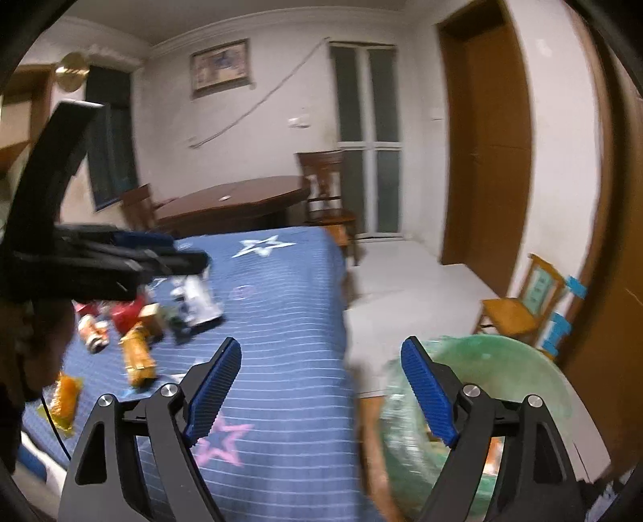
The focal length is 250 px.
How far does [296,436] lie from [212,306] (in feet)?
0.80

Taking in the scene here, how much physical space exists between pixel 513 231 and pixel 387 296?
39.93 inches

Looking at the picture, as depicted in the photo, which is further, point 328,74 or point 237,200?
point 328,74

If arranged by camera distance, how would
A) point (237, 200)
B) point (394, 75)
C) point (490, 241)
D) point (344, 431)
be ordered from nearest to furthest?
1. point (344, 431)
2. point (237, 200)
3. point (490, 241)
4. point (394, 75)

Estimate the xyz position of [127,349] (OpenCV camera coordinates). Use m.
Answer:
(-0.268, 0.107, 0.251)

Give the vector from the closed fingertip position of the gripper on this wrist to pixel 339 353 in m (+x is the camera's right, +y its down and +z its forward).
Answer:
(0.022, 0.067, 0.173)

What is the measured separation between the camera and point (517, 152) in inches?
40.58

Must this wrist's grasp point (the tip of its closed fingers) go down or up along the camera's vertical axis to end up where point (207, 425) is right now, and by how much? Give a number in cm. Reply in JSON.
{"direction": "down", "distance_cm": 2.0}

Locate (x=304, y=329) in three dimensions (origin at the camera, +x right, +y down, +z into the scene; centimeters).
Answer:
(-2.2, 7.7, 32.7)

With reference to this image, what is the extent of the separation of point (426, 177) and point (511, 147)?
1.04 metres

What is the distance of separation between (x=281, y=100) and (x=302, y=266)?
2.08 metres

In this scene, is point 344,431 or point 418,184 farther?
point 418,184

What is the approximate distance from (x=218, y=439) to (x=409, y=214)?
260.2 centimetres

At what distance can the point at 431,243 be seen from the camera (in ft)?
7.23

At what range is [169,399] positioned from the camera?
0.06 meters

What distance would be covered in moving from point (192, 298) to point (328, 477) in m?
0.32

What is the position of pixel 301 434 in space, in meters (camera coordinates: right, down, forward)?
(-0.018, 0.150, 0.192)

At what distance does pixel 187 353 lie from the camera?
0.29 meters

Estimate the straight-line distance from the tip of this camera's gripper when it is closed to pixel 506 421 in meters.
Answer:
0.10

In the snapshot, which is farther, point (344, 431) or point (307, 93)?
point (307, 93)

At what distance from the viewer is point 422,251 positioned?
2286 mm

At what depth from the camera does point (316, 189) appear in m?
2.20

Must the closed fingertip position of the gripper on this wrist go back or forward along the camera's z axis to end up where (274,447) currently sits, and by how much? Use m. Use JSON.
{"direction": "forward", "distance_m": 0.050}

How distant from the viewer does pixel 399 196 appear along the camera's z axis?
2391 mm

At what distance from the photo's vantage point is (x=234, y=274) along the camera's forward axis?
49.3 centimetres

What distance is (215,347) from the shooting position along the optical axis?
0.30 metres

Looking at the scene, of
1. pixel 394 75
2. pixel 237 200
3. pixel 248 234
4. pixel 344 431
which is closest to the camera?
pixel 344 431
